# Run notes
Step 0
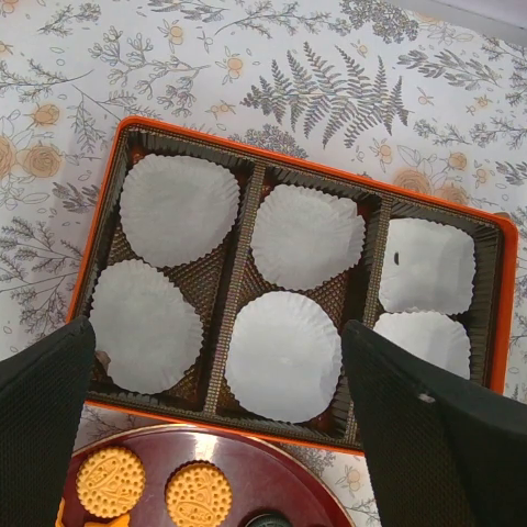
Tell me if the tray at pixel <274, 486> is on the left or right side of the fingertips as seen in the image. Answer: right
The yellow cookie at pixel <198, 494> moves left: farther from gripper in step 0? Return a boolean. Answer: true
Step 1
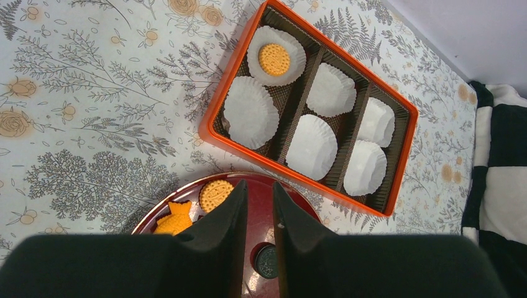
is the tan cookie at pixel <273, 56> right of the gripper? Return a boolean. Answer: true
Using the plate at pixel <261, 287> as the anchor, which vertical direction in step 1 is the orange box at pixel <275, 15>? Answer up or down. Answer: up
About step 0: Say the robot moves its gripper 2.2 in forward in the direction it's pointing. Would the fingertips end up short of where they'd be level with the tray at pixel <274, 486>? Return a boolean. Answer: false
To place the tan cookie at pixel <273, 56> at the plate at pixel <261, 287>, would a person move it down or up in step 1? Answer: down
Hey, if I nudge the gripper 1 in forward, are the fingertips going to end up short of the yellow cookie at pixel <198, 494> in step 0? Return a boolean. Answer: false
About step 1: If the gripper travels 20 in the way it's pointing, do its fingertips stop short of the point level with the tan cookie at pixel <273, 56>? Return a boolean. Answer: false
